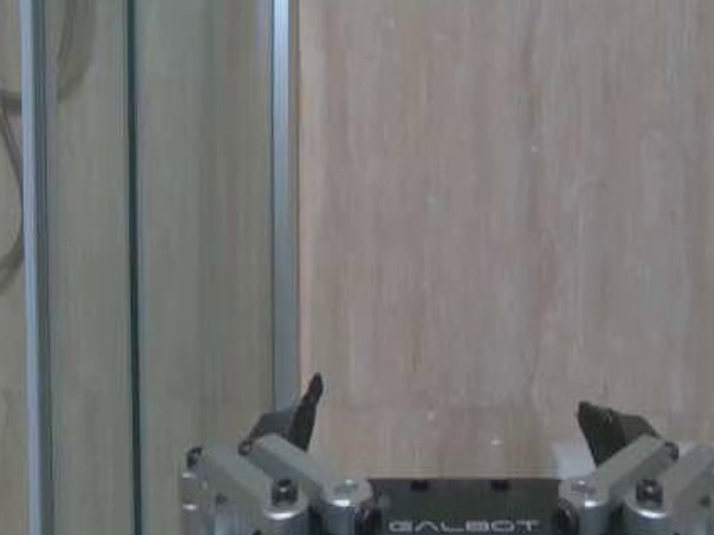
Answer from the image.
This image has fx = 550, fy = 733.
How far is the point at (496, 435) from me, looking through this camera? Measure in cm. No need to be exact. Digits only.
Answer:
79
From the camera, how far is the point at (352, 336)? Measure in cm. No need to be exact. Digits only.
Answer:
82
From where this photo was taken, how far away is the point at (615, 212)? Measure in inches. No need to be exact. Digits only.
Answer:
30
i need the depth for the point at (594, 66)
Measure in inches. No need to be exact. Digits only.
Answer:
30
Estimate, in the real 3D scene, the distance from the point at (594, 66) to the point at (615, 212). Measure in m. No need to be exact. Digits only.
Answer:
0.17
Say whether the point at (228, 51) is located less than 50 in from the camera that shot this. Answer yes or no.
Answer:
yes
